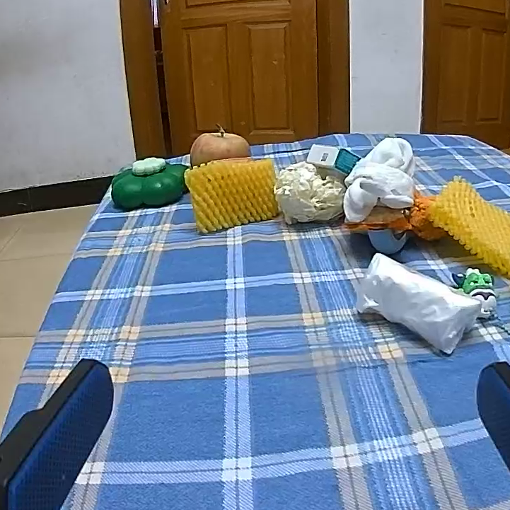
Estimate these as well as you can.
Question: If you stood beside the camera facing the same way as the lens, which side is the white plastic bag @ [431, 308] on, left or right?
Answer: right

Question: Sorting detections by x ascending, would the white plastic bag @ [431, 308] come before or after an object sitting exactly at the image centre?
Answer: after

